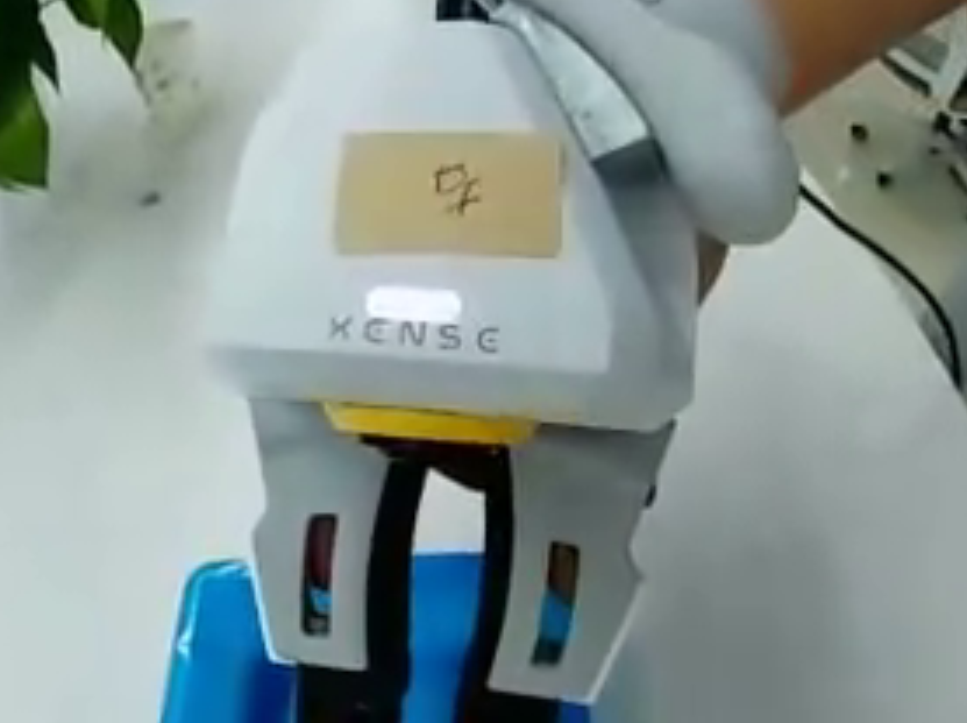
Input: whats closer to the camera the blue container or the tan label
Output: The tan label.
Input: What is the longest dimension of the tan label?
Output: 2.5 cm.
